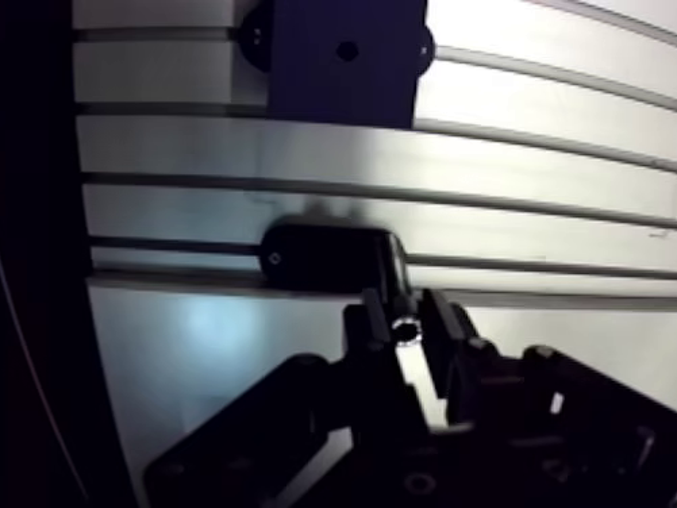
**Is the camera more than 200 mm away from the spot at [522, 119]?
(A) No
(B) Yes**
(B) Yes

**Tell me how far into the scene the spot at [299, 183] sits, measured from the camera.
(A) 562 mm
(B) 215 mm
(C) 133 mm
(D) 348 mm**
(D) 348 mm

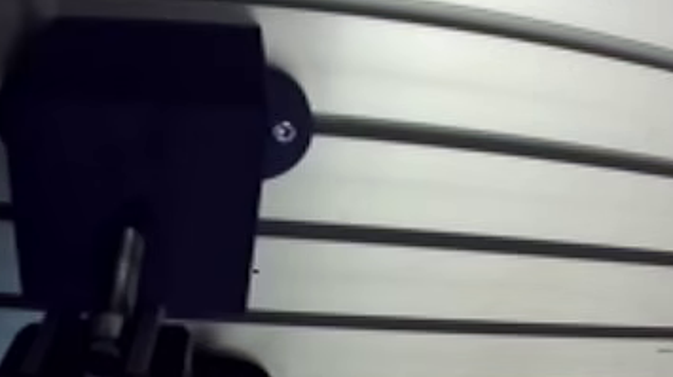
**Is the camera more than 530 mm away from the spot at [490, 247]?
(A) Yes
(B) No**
(B) No

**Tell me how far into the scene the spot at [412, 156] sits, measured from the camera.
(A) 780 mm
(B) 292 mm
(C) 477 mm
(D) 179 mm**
(B) 292 mm

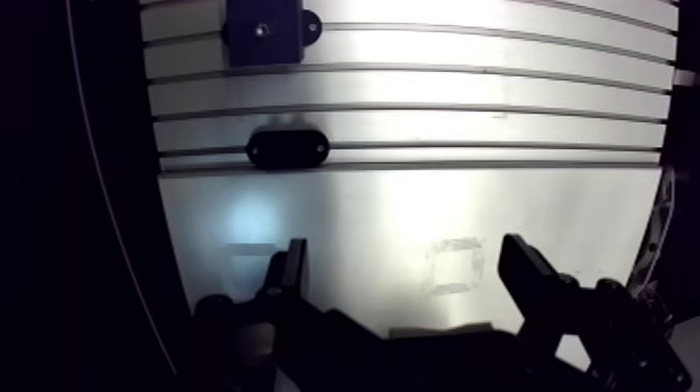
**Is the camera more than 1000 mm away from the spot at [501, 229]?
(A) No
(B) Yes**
(A) No

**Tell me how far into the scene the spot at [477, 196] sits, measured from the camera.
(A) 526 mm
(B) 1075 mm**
(A) 526 mm

